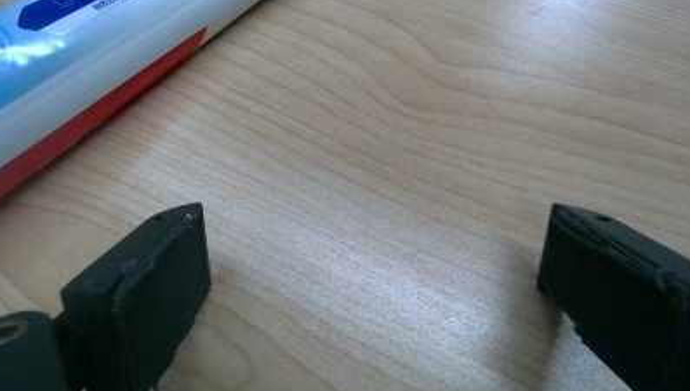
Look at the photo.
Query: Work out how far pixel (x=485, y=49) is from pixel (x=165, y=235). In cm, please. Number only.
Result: 12.8
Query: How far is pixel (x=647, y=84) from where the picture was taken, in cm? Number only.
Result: 13.4
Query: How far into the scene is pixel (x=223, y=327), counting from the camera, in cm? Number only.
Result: 9.5
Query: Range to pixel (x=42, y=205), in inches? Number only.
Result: 4.4
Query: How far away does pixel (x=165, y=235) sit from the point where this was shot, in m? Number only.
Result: 0.070
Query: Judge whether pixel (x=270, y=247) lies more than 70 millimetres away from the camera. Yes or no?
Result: yes
